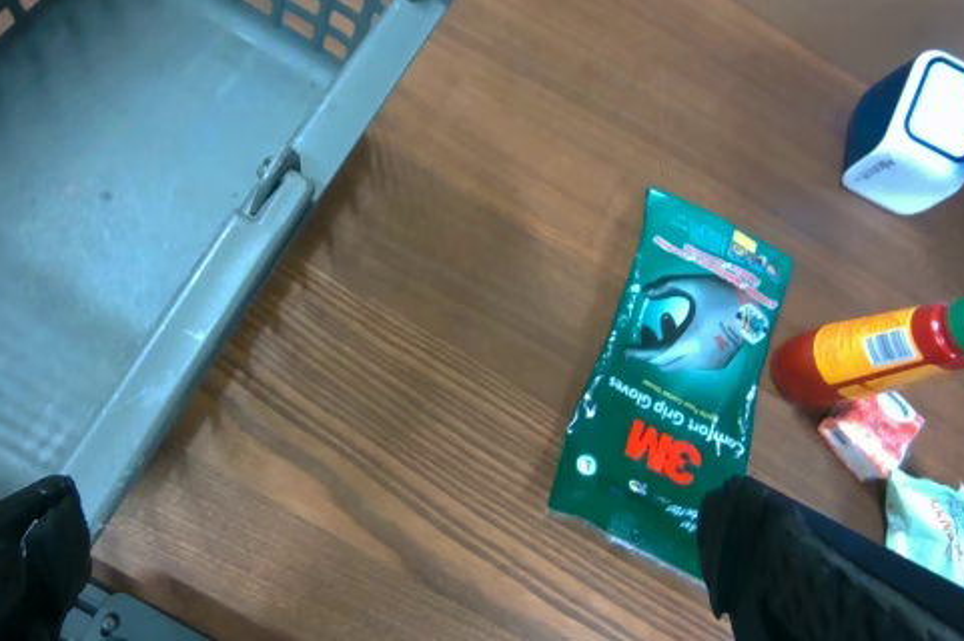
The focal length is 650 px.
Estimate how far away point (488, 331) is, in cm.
48.5
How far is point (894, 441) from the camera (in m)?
0.51
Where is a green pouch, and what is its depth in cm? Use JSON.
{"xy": [662, 423], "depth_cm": 47.2}
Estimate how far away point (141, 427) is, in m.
0.14
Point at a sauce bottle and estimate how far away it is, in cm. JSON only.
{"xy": [870, 353], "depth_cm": 45.1}
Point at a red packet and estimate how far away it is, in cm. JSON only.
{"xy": [870, 429], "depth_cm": 50.3}
